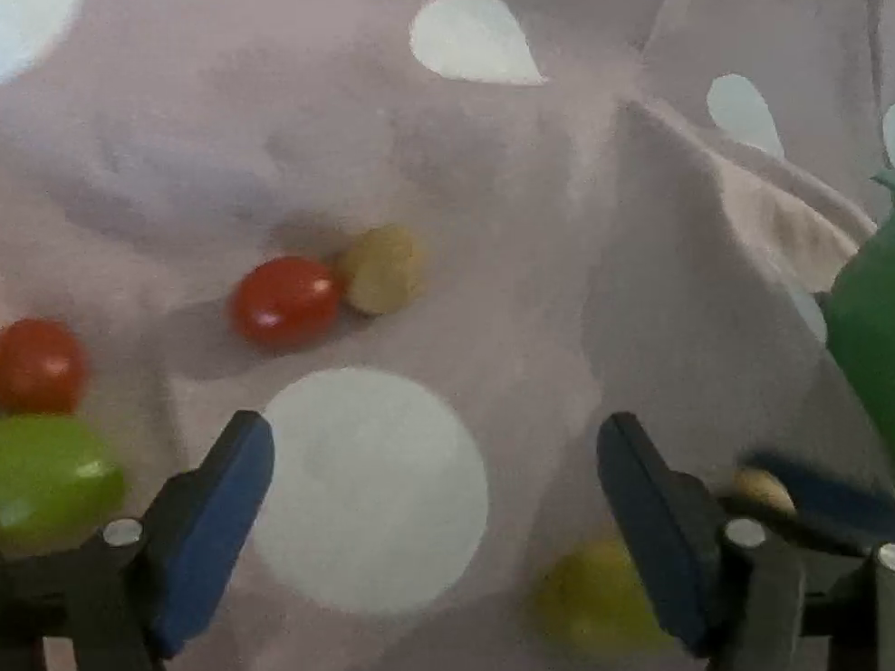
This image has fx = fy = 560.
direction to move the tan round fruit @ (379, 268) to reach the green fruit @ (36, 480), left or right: left
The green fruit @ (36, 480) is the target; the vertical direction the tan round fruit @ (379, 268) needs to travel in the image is down.
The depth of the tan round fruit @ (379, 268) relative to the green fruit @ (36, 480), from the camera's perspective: farther.
